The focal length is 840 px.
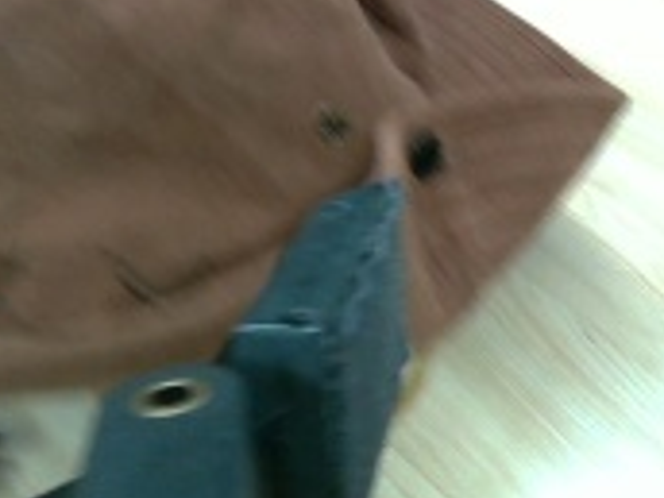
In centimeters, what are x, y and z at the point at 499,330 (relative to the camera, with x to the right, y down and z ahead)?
(8.0, 3.9, 39.5)

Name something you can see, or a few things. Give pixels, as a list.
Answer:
- hat (32, 79)

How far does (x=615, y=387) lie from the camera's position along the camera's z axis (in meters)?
0.366

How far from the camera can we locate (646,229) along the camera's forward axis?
40.6 centimetres

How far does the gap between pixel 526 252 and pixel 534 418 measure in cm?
8.7

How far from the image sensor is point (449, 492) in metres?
0.360

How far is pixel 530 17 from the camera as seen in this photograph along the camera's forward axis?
20.08 inches

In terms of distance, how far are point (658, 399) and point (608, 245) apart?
0.084 m

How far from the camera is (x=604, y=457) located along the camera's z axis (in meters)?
0.351

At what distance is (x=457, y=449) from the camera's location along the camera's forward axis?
369mm

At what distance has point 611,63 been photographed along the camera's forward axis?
0.474 meters

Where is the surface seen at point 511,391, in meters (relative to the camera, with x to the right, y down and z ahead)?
(0.081, 0.065, 0.377)

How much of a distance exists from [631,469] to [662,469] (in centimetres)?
1.3

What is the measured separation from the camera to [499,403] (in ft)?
1.232
